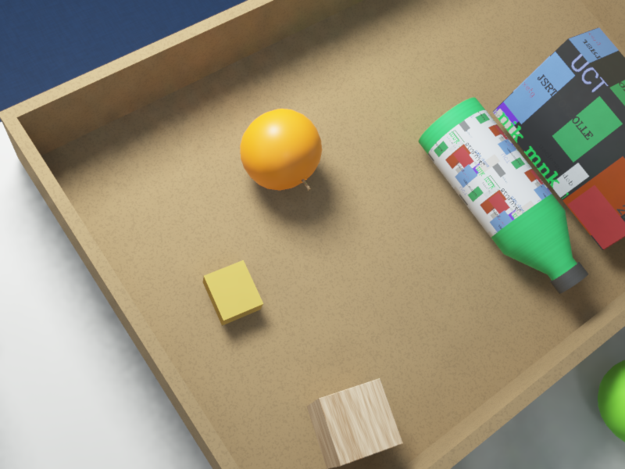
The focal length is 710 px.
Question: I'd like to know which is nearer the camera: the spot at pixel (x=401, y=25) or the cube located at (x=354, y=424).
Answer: cube located at (x=354, y=424)

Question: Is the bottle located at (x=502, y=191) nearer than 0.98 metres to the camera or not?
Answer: yes

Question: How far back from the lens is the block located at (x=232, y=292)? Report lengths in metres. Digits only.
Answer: 0.572

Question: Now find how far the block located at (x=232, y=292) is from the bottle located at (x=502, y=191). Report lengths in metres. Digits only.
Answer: 0.244

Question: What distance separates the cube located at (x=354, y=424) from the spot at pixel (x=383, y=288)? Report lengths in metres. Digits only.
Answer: 0.136

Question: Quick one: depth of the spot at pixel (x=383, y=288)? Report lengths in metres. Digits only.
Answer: 0.618

